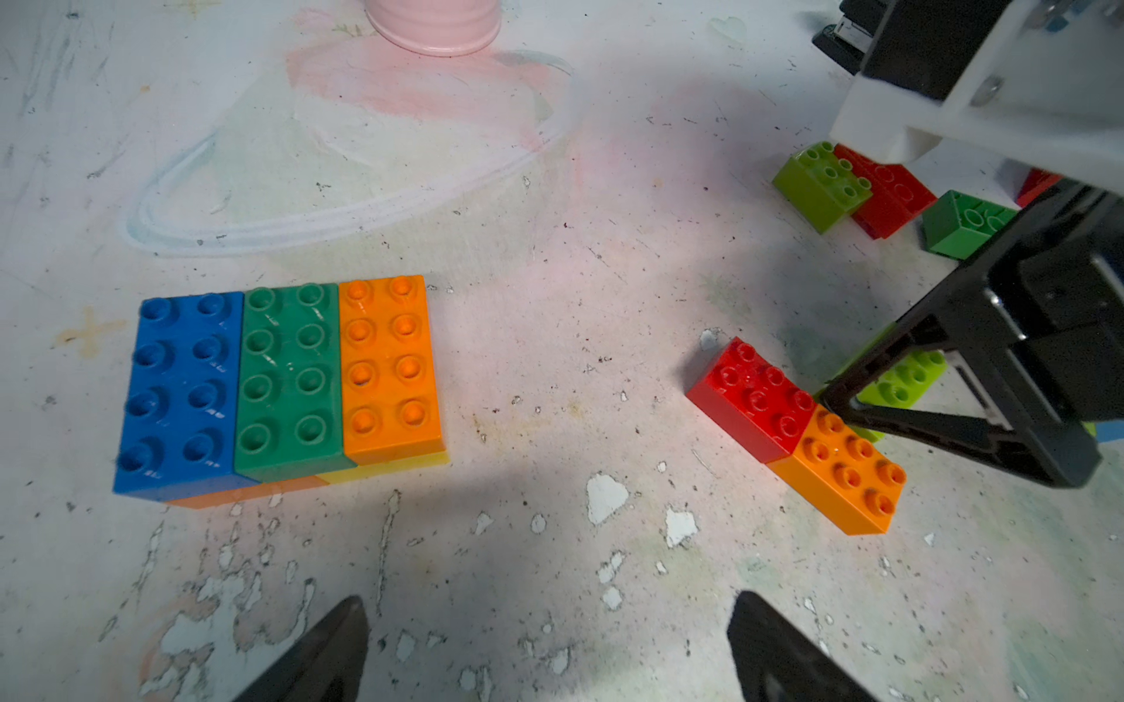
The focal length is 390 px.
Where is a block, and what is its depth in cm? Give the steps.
Pixel: (743, 393)
Edge pixels: (729, 433), (782, 372)
Size in pixels = sqrt((782 - 729)**2 + (433 - 372)**2) = 81 px
True size ~ 3.6 cm
Distance = focal length * true size / size in pixels = 390 * 3.6 / 81 = 17.3 cm
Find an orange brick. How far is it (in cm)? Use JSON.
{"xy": [837, 469], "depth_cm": 17.1}
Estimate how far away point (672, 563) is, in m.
0.17
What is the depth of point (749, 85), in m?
0.30
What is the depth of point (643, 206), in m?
0.24
